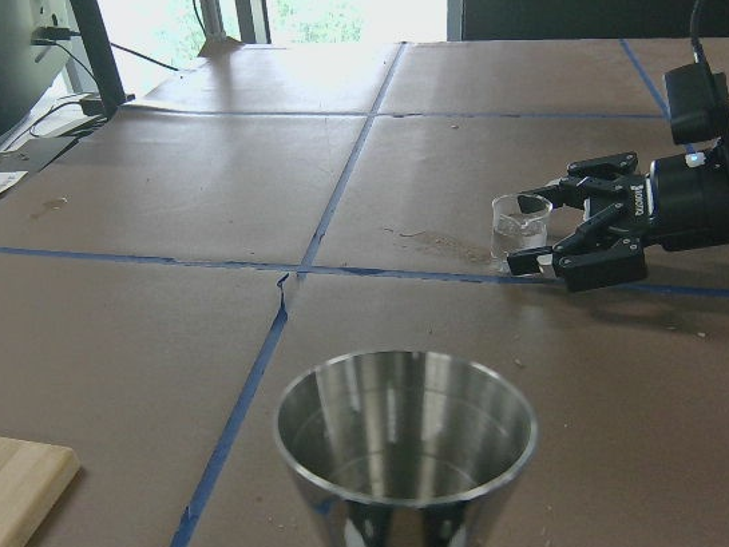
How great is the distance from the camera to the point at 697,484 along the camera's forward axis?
0.365 meters

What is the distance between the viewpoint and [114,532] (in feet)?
1.165

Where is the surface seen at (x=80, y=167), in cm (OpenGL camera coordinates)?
(-36.7, 13.7, -80.0)

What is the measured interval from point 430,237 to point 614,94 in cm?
48.8

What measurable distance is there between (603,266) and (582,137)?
0.382m

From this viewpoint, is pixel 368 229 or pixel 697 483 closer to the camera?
pixel 697 483

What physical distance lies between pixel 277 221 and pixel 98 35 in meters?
0.582

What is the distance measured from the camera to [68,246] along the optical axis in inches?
24.87

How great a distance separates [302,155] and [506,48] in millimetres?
555

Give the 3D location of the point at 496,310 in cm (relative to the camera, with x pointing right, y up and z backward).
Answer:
(10.8, -3.1, -51.0)

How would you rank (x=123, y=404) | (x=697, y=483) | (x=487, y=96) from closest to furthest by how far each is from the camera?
(x=697, y=483) → (x=123, y=404) → (x=487, y=96)

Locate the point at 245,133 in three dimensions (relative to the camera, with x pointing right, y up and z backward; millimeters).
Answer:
(-166, 196, -869)

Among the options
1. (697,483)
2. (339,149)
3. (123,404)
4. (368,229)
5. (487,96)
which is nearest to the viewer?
(697,483)

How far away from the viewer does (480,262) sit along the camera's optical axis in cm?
57.1

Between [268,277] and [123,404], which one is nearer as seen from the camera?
[123,404]

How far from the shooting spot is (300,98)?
983 millimetres

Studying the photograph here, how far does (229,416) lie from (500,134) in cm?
55.4

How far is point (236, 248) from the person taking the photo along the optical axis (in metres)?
0.613

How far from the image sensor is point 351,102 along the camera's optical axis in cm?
95.8

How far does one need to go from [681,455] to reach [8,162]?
943 mm

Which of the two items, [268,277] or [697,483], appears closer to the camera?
[697,483]

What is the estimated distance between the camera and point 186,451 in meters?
0.403

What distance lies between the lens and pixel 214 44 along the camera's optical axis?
124.9cm
